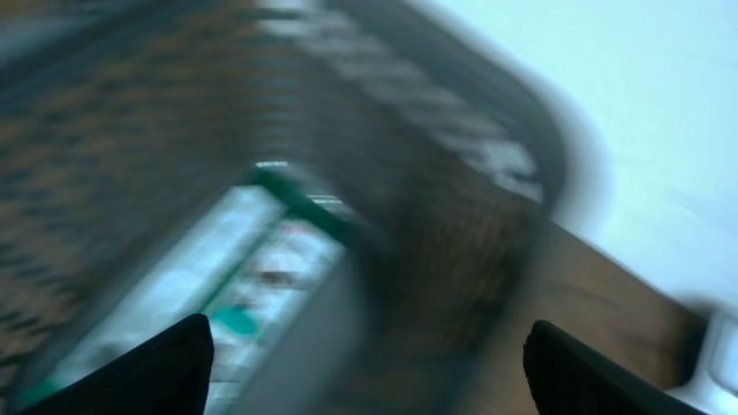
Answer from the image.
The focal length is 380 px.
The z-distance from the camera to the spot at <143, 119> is 29.7 cm.
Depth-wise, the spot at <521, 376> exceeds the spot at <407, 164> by 10.1 cm.
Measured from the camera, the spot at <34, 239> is 27.9 cm away.
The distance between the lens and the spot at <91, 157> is 27.8 cm.
